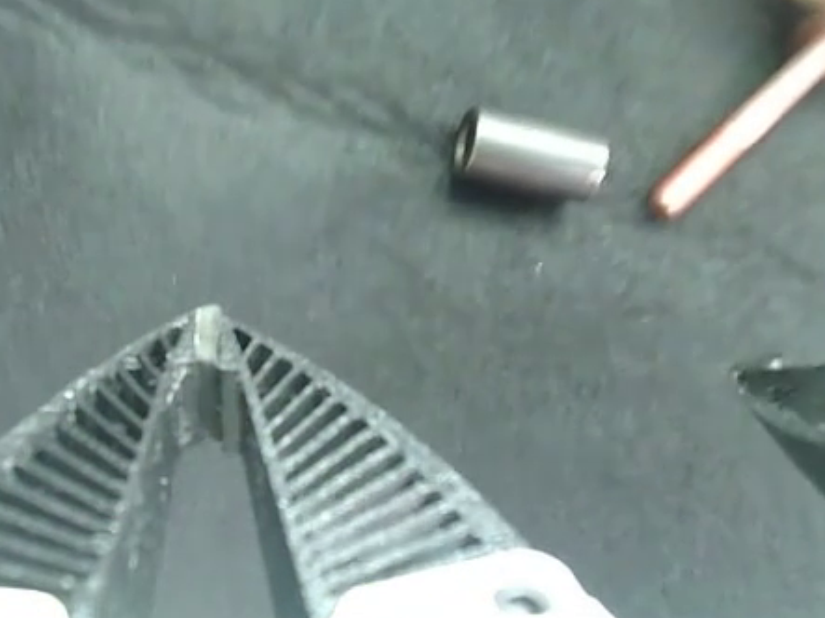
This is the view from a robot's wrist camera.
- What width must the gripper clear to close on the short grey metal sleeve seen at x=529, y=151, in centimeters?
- about 1.8cm
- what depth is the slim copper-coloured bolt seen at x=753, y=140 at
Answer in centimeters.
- about 21.1cm
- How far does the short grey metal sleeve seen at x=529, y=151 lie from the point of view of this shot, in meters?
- about 0.200m
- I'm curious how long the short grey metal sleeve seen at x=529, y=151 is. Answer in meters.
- about 0.036m
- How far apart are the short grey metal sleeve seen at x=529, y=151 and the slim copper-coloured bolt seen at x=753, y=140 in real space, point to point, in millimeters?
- about 59mm
